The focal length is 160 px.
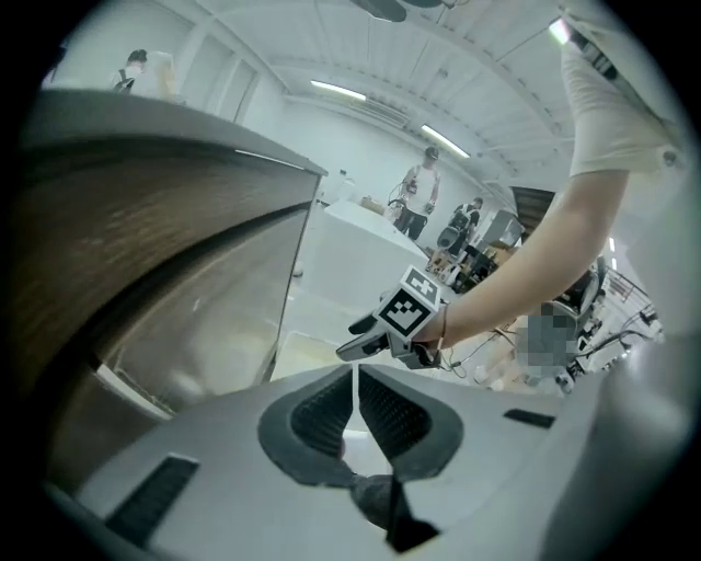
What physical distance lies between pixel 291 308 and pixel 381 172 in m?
4.279

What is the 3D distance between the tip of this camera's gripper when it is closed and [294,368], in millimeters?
602

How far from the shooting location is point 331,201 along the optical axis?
13.876 feet

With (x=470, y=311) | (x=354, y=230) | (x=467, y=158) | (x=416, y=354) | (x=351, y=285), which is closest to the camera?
(x=470, y=311)

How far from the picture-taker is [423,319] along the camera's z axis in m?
0.204

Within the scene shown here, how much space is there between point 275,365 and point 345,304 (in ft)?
2.302

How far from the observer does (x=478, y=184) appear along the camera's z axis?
11.508 ft

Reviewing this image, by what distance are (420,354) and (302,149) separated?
5007 millimetres

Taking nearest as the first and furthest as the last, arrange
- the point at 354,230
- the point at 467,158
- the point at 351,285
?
1. the point at 354,230
2. the point at 351,285
3. the point at 467,158

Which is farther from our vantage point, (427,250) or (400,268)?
(427,250)

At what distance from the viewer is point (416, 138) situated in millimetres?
3136

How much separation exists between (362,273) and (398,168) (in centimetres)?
406.5

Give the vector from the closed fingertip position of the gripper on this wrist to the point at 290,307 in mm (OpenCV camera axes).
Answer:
(-387, 104, 860)

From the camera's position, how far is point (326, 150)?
355.1 cm

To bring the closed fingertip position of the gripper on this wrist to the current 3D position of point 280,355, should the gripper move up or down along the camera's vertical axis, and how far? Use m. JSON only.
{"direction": "down", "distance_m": 0.243}

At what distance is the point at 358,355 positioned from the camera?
0.920ft

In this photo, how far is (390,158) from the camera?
11.818 ft

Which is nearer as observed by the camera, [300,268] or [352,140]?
[300,268]

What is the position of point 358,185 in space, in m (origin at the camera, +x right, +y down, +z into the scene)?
(0.152, -2.538, 4.013)

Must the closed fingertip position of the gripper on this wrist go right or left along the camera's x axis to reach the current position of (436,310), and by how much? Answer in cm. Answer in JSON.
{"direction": "right", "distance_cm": 9.9}

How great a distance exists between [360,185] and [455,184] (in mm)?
2627

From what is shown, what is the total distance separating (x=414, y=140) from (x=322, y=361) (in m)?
4.817

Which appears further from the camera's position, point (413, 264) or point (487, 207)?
point (487, 207)

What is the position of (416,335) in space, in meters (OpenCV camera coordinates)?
(0.098, 0.083, 0.238)

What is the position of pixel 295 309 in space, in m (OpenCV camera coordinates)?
(-0.351, 0.170, 0.969)

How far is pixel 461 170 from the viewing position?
11.147 ft

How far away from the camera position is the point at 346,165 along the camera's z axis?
148.08 inches
